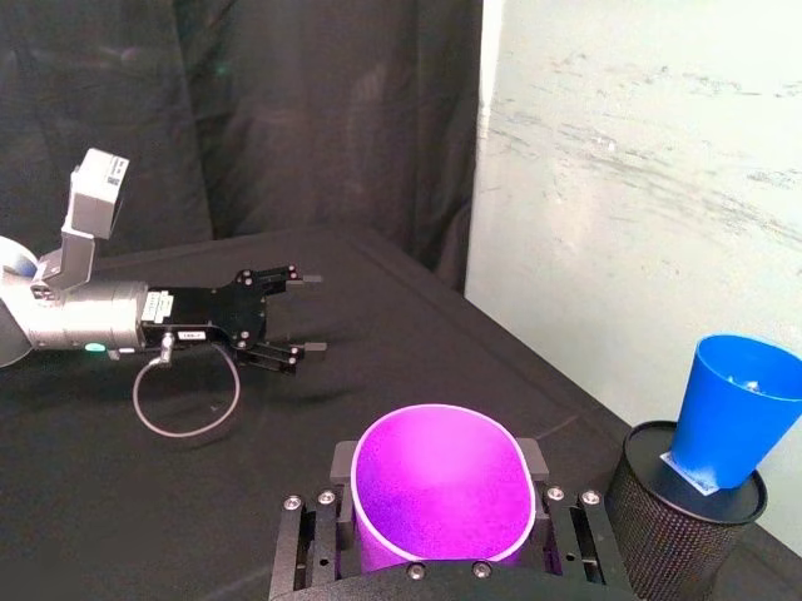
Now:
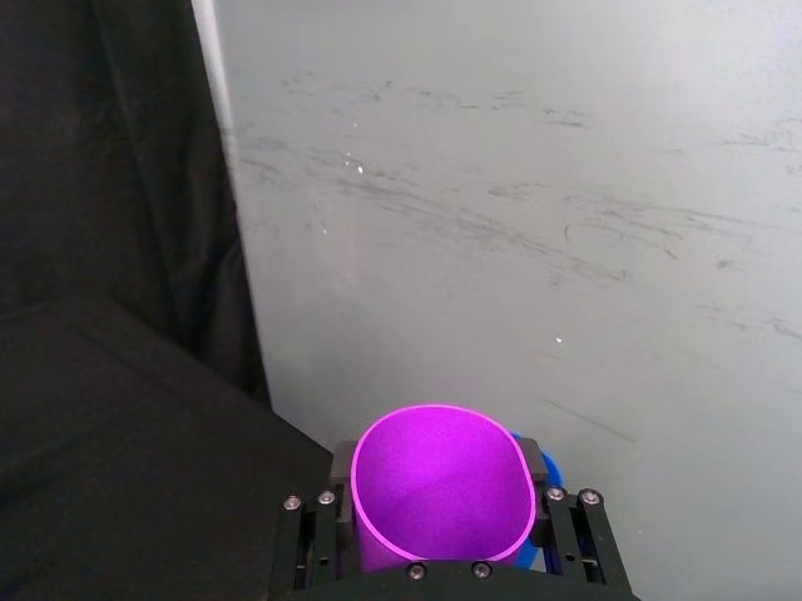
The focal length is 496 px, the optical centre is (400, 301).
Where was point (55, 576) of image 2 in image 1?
[367, 391]
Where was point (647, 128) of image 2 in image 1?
out of view
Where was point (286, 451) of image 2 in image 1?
[523, 359]
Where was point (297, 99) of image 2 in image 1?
[563, 80]
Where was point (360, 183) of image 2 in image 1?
[608, 159]
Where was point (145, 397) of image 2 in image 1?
[411, 300]
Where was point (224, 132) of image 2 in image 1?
[482, 105]
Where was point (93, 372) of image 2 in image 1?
[371, 275]
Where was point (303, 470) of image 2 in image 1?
[538, 375]
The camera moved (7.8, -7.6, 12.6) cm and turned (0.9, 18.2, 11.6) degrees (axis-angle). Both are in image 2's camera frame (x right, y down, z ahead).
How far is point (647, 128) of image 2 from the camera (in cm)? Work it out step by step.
Match in image 1: out of view, so can't triangulate
Estimated depth ≈ 42.7 cm
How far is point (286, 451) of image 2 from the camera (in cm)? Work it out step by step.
Match in image 1: (523, 359)
Lens distortion: small
Corrected for the turn = (523, 359) rotated by (-0.9, -18.2, -11.6) degrees = (374, 356)
Shift in y = 356 − 451 = -95 px
Pixels from centre = 356 − 301 = 55 px
Depth = (focal length × move down − pixels from centre × move ahead) / shift = (496 × (-7.6) − 55 × 12.6) / (-95) = (-3769.6 − 693) / (-95) = -4462.6 / (-95) = 47.0 cm
